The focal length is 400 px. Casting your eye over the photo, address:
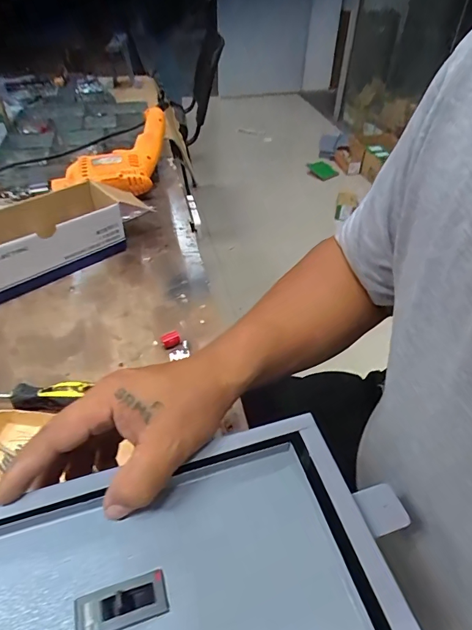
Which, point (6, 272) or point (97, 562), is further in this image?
point (6, 272)

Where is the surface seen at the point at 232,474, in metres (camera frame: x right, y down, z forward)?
(-0.003, 0.114, 0.288)

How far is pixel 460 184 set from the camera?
0.238 metres

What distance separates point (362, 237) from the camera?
1.214 feet

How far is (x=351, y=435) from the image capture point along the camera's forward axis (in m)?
0.505

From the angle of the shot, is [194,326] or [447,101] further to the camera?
[194,326]

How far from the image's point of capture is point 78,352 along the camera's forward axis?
0.492m

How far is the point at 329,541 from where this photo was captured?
0.260 metres

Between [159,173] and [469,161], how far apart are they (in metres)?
0.730

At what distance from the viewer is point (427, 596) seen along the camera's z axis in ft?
0.971

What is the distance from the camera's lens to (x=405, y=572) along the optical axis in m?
0.315

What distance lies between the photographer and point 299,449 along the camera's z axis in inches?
11.48

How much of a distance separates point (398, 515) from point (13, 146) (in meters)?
0.929

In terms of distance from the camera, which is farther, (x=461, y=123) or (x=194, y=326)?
(x=194, y=326)

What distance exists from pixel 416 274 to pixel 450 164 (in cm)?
7.2

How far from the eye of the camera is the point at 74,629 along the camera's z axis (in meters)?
0.226

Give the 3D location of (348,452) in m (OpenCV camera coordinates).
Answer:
(0.137, 0.166, 0.490)

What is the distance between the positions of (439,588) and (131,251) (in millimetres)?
546

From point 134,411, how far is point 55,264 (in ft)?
1.243

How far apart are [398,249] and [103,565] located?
0.991ft

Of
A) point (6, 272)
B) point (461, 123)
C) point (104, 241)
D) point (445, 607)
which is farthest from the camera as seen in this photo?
point (104, 241)

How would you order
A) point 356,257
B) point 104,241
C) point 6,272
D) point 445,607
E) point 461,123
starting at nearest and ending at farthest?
point 461,123 → point 445,607 → point 356,257 → point 6,272 → point 104,241

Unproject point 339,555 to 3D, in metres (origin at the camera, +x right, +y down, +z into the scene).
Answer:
(0.065, 0.151, 0.254)
